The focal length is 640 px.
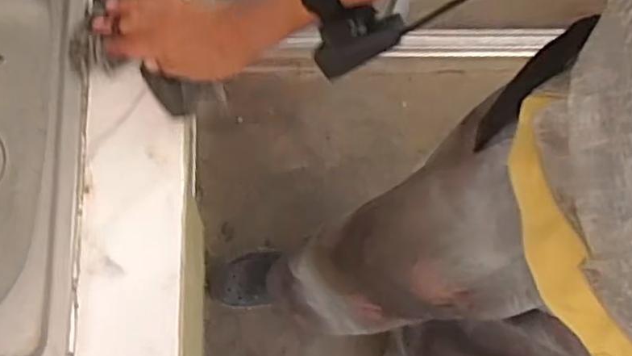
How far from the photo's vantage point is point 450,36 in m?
1.439

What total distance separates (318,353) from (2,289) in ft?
2.344

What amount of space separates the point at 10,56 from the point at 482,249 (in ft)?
1.966

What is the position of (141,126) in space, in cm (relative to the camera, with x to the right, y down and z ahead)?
(-16.5, -4.7, 58.5)

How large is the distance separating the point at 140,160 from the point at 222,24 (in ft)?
0.477

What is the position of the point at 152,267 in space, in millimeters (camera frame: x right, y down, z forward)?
(-148, 80, 554)

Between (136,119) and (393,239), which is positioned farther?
(393,239)

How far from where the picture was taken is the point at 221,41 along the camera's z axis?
1.766 ft

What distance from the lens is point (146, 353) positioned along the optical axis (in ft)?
1.752

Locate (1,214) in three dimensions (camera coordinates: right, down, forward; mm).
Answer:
(-371, 43, 712)

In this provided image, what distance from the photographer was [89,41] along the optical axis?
59.3cm

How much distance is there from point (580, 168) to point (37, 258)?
44.7 centimetres

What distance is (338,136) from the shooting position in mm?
1440

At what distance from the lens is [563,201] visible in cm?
44.0

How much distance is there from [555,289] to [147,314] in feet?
1.077

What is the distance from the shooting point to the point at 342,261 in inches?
32.91

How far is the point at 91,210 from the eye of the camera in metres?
0.561

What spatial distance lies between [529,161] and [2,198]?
1.892 feet

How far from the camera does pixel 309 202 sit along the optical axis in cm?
137.3
